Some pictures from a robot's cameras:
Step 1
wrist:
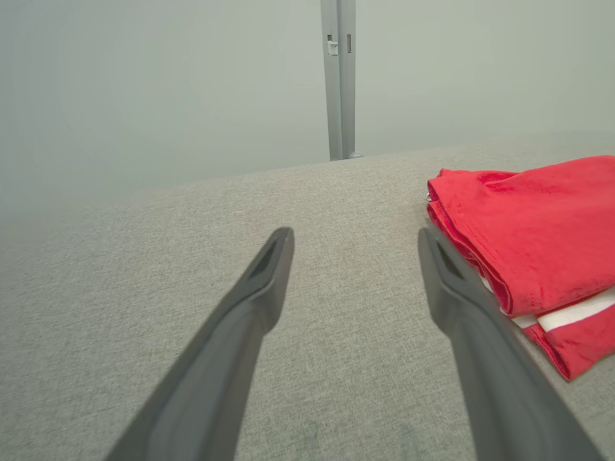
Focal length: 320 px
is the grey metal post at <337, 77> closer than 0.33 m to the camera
no
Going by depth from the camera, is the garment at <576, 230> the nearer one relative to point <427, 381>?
no
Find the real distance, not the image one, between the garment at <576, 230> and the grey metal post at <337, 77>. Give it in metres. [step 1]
My estimate is 0.565 m.
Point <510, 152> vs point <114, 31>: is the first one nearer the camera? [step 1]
yes
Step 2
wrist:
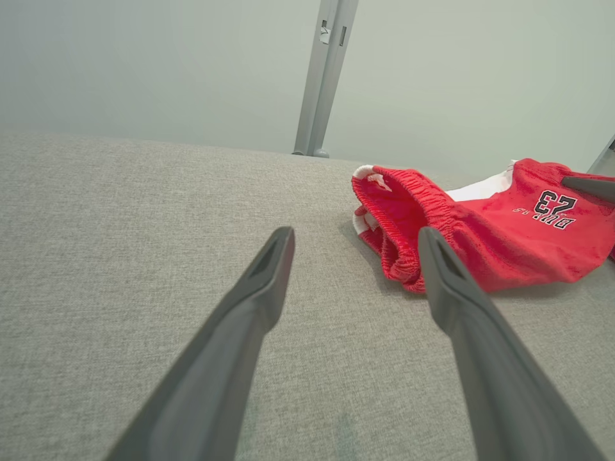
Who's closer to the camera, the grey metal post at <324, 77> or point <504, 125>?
Looks like the grey metal post at <324, 77>.
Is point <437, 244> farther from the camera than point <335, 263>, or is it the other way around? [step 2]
Point <335, 263>.
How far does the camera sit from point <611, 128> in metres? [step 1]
Maybe 0.840 m.
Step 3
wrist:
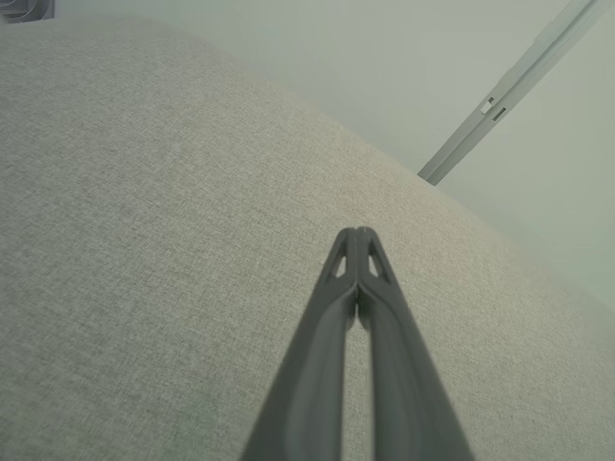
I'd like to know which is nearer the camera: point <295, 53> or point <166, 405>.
The nearer one is point <166, 405>.
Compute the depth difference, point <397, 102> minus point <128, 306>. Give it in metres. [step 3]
Depth difference is 0.526 m.
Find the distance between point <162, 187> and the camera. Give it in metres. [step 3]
It's about 0.227 m away.
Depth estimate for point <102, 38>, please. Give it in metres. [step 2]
0.524 m.
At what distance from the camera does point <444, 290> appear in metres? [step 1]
Approximately 0.081 m.
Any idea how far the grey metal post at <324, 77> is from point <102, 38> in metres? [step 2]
My estimate is 0.383 m.
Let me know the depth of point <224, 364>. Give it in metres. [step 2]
Approximately 0.066 m.
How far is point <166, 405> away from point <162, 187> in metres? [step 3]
Around 0.137 m.
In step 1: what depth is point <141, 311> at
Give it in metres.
0.232 m, roughly.
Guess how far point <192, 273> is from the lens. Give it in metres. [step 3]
0.199 m or so.
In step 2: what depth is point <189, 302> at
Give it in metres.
About 0.192 m.
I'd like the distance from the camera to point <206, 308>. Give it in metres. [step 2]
Maybe 0.192 m.
